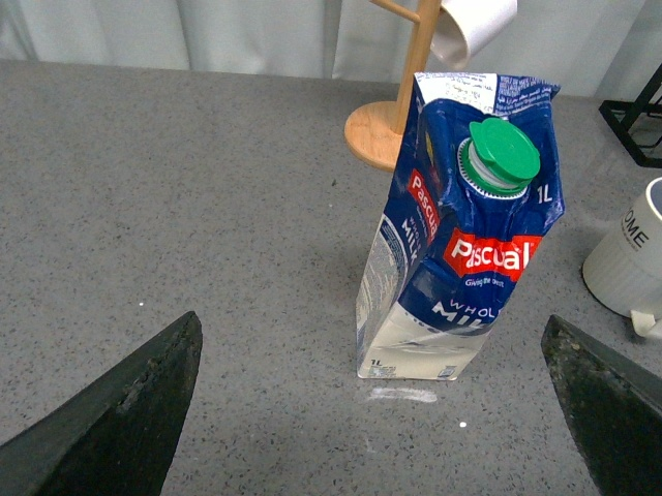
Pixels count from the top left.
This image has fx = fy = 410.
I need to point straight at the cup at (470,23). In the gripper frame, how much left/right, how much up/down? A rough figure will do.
right by 119 millimetres, up by 63 millimetres

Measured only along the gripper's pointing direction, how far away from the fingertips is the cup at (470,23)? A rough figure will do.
about 354 millimetres

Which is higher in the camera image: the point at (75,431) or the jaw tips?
the jaw tips

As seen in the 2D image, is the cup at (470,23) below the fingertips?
no

